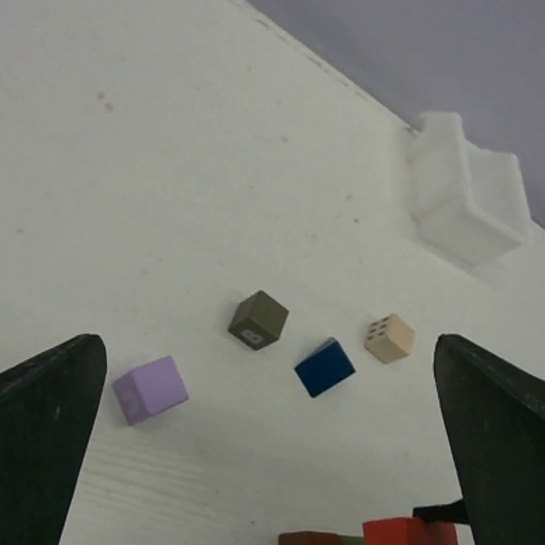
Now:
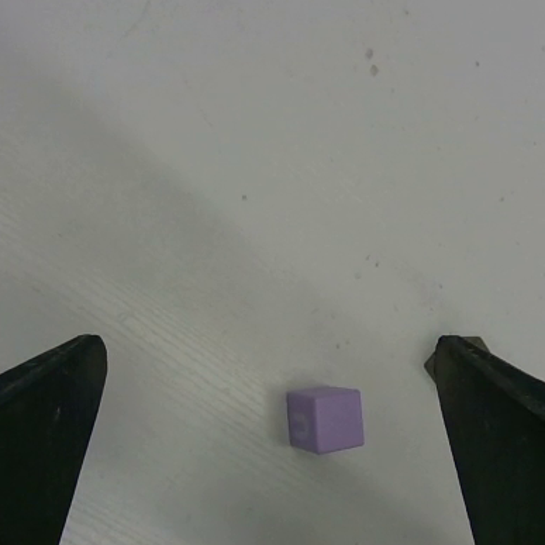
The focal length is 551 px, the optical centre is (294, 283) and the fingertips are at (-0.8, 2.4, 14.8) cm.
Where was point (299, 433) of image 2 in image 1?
[131, 409]
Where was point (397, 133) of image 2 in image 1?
[145, 152]
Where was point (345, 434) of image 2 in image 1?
[169, 394]
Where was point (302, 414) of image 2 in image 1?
[128, 392]
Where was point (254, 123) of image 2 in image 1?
[10, 170]
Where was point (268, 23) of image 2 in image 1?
out of view
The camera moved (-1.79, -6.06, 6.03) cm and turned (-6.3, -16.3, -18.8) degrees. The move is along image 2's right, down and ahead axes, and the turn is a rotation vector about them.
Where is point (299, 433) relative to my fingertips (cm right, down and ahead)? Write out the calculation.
In image 1: (131, 409)
Lens distortion: small
Without the rotation = (131, 409) rotated by (6.3, 16.3, 18.8) degrees = (271, 312)
Parallax in y = 312 − 433 = -121 px
Pixels from centre = 312 − 283 = 29 px
Depth = (focal length × move down − pixels from centre × move ahead) / parallax = (551 × (-6.06) − 29 × 6.03) / (-121) = (-3339.06 − 174.87) / (-121) = -3513.93 / (-121) = 29.0 cm
Right of the camera = (x − centre x) × depth / focal length = (299 − 294) × 29.0 / 551 = 0.3 cm
Down from the camera = (y − centre y) × depth / focal length = (433 − 283) × 29.0 / 551 = 7.9 cm
Offset = (right, down, depth) − fingertips = (0.3, 7.9, 29.0) − (-0.8, 2.4, 14.8) = (1.1, 5.5, 14.2) cm
If I closed now, would that point be between the fingertips? no
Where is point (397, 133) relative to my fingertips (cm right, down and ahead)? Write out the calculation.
In image 1: (145, 152)
Lens distortion: small
Without the rotation = (145, 152) rotated by (6.3, 16.3, 18.8) degrees = (361, 74)
Parallax in y = 74 − 133 = -59 px
Pixels from centre = 74 − 283 = -209 px
Depth = (focal length × move down − pixels from centre × move ahead) / parallax = (551 × (-6.06) − (-209) × 6.03) / (-59) = (-3339.06 − (-1260.27)) / (-59) = -2078.79 / (-59) = 35.2 cm
Right of the camera = (x − centre x) × depth / focal length = (397 − 294) × 35.2 / 551 = 6.6 cm
Down from the camera = (y − centre y) × depth / focal length = (133 − 283) × 35.2 / 551 = -9.6 cm
Offset = (right, down, depth) − fingertips = (6.6, -9.6, 35.2) − (-0.8, 2.4, 14.8) = (7.4, -12.0, 20.4) cm
If I closed now, would that point be between the fingertips? no
